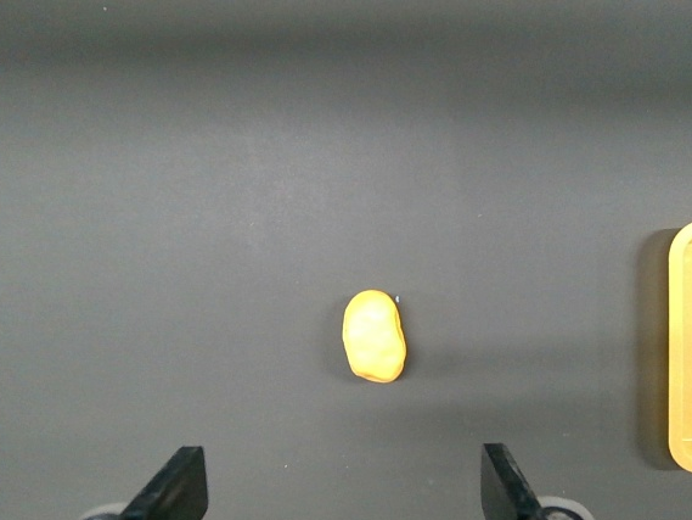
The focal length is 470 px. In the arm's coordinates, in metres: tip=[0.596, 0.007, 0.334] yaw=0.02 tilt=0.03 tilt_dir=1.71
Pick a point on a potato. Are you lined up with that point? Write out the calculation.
Potato: pixel (375, 344)
Spot straight below the gripper: (365, 345)
Error right in the image: about 0.009 m
Error up in the image: about 0.001 m
Image right, in the arm's axes = (cos(yaw), sin(yaw)) = (cos(0.02), sin(0.02)) = (1.000, 0.020)
Image up, in the arm's axes = (-sin(yaw), cos(yaw)) = (-0.020, 1.000)
Move = error right * image right + error up * image up = 0.009 * (1.000, 0.020) + 0.001 * (-0.020, 1.000) = (0.009, 0.001) m
Goal = tip + move = (0.596, 0.007) + (0.009, 0.001) = (0.605, 0.008) m
Length of the move = sqrt(0.009^2 + 0.001^2) = 0.009 m
Lined up (within 0.02 m)? 0.009 < 0.02, so yes
